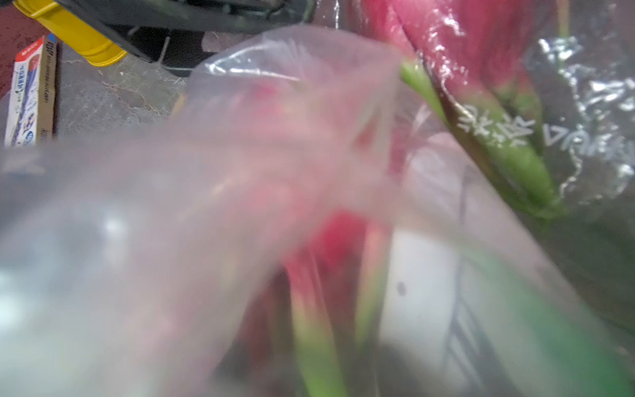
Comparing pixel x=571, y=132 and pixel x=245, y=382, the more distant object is pixel x=571, y=132.
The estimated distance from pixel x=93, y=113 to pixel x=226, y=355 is 33 cm.
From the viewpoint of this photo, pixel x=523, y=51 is 10 cm away.
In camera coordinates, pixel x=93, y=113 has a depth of 29 cm.
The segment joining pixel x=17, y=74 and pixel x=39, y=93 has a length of 8 cm.
